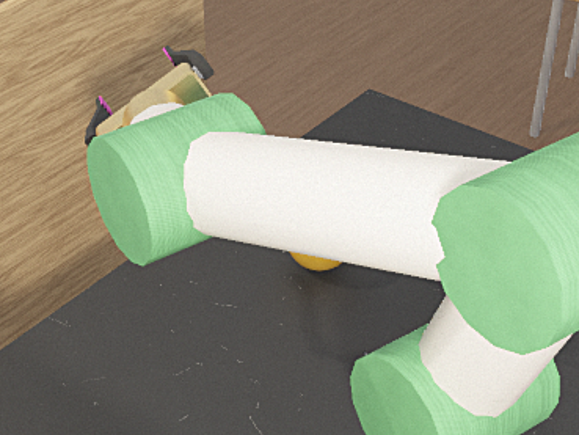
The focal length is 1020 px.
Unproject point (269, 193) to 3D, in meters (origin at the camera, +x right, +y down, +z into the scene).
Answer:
(-0.013, -0.015, 0.671)

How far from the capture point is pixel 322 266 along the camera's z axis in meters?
1.084

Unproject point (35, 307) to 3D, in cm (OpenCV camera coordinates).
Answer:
(-38.1, 13.4, 151.4)

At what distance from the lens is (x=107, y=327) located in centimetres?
103.8

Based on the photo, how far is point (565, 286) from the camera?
527mm

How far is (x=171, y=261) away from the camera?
1.122 meters

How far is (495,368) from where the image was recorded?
0.643 metres

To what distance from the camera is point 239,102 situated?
0.760 meters

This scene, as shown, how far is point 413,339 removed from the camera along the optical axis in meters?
0.722

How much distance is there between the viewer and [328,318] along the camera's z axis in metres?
1.053

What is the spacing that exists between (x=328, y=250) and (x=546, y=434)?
1.262 ft

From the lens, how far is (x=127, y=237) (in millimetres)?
753

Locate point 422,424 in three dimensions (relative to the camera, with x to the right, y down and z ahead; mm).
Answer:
(89, 138, 689)
